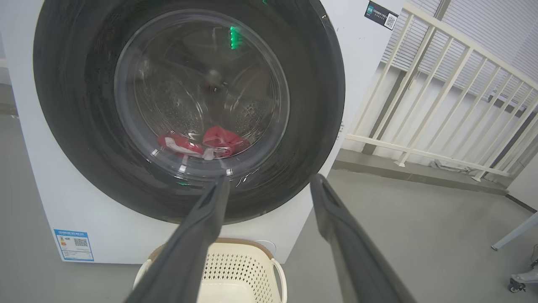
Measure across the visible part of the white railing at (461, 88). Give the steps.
Actual size ≈ 88.0 cm
Endpoints: (427, 157), (482, 47)
Apparent size = √((482 − 427)² + (157 − 47)²) = 123 px
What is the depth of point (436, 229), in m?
1.154
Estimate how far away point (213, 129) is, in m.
0.492
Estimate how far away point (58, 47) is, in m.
0.253
